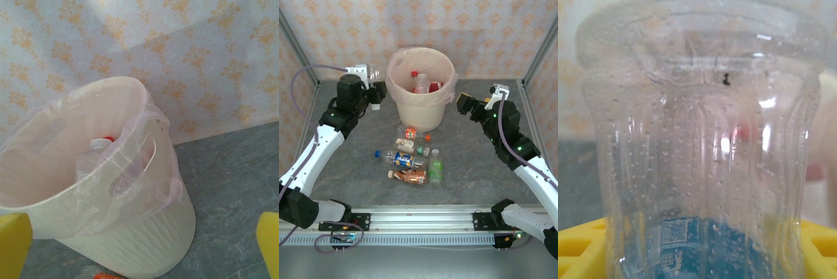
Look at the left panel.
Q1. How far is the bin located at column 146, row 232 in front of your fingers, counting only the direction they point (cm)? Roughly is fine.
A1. 15

